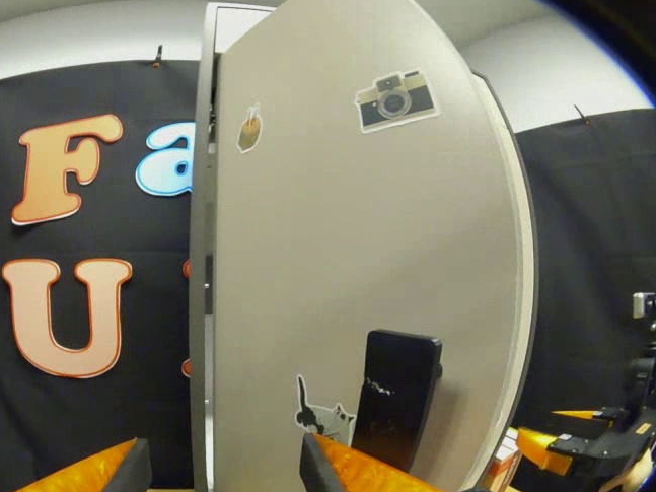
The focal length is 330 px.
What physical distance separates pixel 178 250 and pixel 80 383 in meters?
0.439

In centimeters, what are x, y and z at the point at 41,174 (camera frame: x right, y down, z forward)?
(-65.2, -23.5, 53.7)

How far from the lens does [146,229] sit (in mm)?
631

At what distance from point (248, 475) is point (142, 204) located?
650 mm

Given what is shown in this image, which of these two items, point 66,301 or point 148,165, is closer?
point 66,301

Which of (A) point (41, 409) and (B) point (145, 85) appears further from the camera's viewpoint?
(B) point (145, 85)

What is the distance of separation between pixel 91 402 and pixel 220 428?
1.784 feet

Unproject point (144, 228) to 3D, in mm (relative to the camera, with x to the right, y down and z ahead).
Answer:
(-396, -54, 630)

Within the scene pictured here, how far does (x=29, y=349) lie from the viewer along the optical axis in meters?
0.467

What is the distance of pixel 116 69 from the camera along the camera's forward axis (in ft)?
2.265

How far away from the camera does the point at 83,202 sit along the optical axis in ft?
1.893

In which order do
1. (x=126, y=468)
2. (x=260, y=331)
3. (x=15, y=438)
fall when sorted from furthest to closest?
(x=15, y=438) → (x=260, y=331) → (x=126, y=468)

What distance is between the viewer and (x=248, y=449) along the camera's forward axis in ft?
0.751

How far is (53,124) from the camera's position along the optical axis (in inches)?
22.70

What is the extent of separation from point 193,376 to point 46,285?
1.752 ft

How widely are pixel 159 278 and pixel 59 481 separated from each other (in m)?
0.643

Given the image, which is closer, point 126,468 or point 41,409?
point 126,468

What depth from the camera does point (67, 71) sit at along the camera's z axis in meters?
0.616

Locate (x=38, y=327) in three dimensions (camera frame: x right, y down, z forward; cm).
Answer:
(-63.4, 18.9, 48.4)

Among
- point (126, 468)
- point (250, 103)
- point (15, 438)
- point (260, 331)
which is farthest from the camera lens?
point (15, 438)

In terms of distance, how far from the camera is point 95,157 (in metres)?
0.609

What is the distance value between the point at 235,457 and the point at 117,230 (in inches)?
23.39

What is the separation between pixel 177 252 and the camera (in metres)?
0.655
